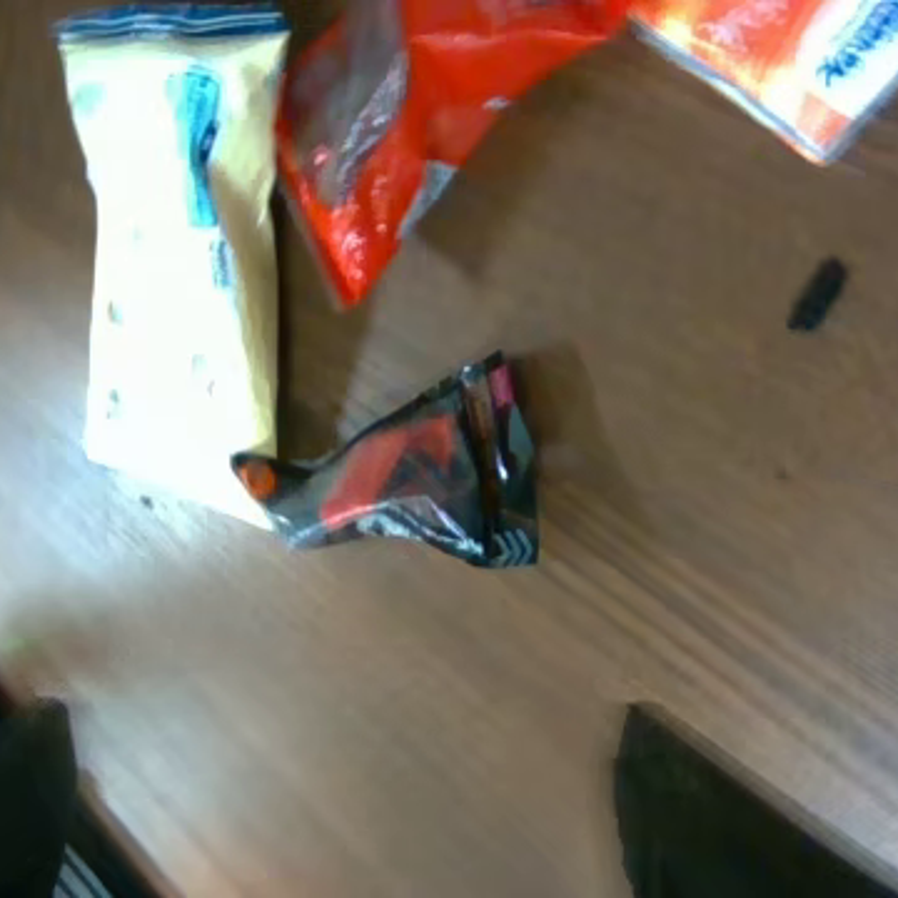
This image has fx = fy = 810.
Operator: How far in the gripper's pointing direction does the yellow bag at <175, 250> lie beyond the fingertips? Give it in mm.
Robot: 287
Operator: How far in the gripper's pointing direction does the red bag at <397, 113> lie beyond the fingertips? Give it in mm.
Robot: 225
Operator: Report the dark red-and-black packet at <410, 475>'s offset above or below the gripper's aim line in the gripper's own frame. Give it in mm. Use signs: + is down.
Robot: +70
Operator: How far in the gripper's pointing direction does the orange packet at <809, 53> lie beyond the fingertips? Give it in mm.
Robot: 175
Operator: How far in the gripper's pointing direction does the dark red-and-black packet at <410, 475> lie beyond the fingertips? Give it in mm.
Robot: 211
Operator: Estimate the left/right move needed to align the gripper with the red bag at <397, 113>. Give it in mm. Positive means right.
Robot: +18
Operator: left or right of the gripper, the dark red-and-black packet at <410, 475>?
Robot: right
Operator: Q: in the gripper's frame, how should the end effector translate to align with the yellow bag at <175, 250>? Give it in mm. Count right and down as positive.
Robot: [-74, -2]
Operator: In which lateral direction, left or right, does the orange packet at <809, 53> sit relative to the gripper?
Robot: right
